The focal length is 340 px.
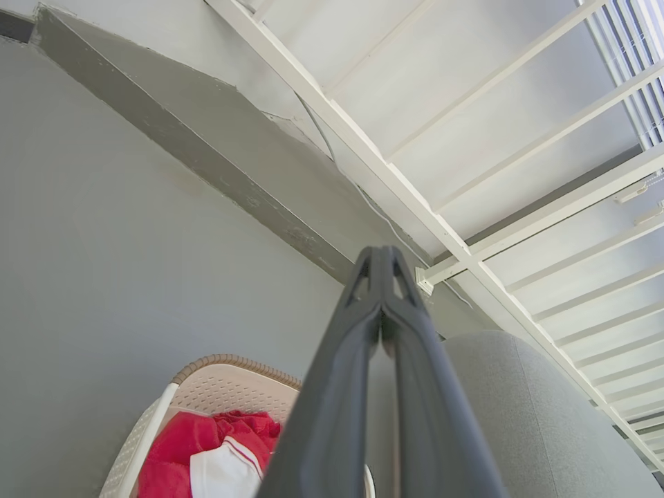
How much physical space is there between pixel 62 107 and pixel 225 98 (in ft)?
0.98

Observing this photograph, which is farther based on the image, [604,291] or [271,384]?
[604,291]

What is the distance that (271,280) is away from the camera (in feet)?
2.25

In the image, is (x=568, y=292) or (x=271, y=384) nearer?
(x=271, y=384)

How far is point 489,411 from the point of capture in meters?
0.55

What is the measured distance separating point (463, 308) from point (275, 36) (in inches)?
37.87

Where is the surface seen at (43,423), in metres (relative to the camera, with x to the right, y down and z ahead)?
(-0.300, 0.182, 0.367)

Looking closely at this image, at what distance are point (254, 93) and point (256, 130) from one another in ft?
0.42

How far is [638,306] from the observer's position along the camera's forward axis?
990 millimetres

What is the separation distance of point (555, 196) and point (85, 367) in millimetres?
1126

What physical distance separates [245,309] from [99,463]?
28.3 cm

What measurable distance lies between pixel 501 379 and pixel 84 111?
0.85 m

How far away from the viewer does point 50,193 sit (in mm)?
481

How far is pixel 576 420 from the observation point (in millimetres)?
558

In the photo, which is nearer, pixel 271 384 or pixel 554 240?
pixel 271 384

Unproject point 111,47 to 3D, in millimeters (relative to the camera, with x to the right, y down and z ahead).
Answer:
(-377, -345, 584)

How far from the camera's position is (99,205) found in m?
0.52

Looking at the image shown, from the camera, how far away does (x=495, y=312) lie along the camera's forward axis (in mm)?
1258

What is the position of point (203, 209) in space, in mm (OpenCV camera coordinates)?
(-239, -75, 654)

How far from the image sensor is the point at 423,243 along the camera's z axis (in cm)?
110.1

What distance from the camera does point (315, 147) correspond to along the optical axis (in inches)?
36.89

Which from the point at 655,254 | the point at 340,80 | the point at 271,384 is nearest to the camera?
the point at 271,384

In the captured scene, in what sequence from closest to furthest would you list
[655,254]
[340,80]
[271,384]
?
[271,384], [340,80], [655,254]
